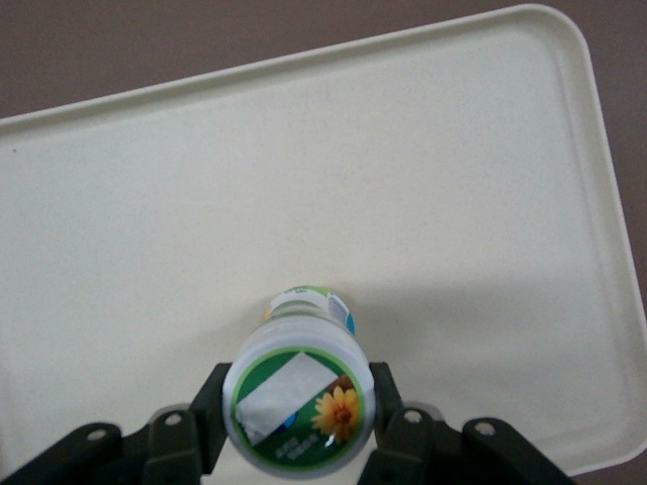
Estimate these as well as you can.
Estimate the distance between the camera and the spot at pixel column 174, row 253. Relative to the camera, the spot at pixel column 174, row 253 sits at a depth of 8.8 inches.
Which one is farther, camera-wise: the spot at pixel column 612, row 395 or the small white-and-green gum bottle at column 300, row 399? Of the spot at pixel column 612, row 395 and the small white-and-green gum bottle at column 300, row 399, the camera is farther from the spot at pixel column 612, row 395.
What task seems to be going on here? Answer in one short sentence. The gripper seems to be picking up or putting down a small bottle over a tray.
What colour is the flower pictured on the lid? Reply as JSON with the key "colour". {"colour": "orange"}
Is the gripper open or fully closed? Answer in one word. Open
